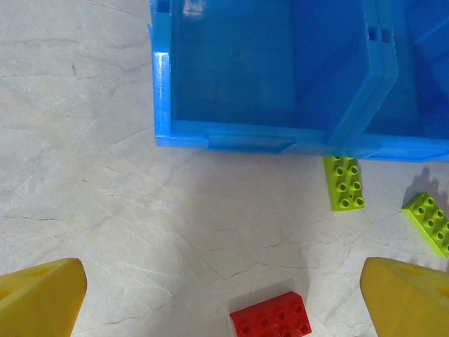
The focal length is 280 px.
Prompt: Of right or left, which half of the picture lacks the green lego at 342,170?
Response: left

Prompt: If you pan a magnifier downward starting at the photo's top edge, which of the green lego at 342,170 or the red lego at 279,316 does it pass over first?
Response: the green lego

